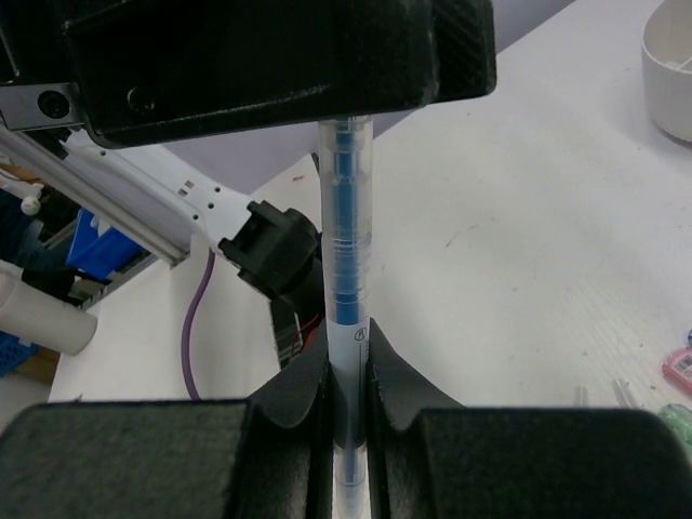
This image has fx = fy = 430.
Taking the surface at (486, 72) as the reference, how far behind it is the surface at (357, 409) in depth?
47 millimeters

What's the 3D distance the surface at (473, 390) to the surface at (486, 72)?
357 millimeters

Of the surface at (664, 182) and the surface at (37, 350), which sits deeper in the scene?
the surface at (37, 350)

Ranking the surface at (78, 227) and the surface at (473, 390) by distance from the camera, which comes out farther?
the surface at (78, 227)

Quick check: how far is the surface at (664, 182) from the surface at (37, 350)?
2598 millimeters

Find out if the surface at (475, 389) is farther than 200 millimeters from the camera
yes

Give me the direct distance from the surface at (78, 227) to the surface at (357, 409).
1139 millimeters

